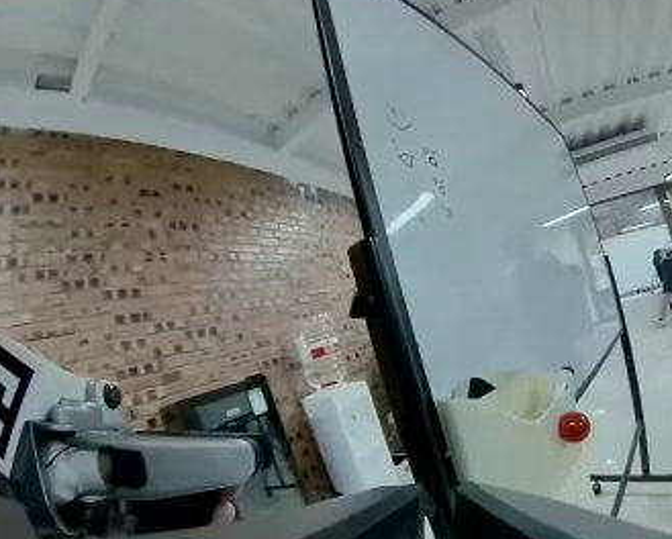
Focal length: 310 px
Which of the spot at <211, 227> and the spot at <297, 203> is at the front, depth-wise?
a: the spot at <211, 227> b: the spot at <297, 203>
a

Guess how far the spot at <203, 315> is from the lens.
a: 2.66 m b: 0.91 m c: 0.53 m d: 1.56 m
d

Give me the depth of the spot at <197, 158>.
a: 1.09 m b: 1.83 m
b

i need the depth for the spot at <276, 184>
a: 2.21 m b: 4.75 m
a

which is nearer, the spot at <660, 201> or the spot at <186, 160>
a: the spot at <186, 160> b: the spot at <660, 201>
a

